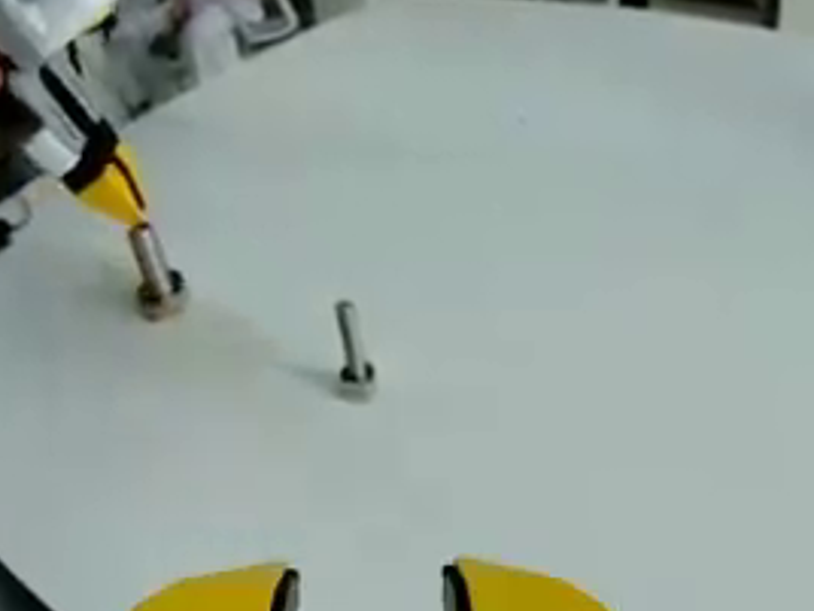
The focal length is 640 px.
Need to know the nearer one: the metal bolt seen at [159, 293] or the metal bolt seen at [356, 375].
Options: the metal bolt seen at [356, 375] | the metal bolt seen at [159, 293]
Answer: the metal bolt seen at [356, 375]
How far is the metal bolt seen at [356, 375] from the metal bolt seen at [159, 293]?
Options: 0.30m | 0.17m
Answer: 0.17m
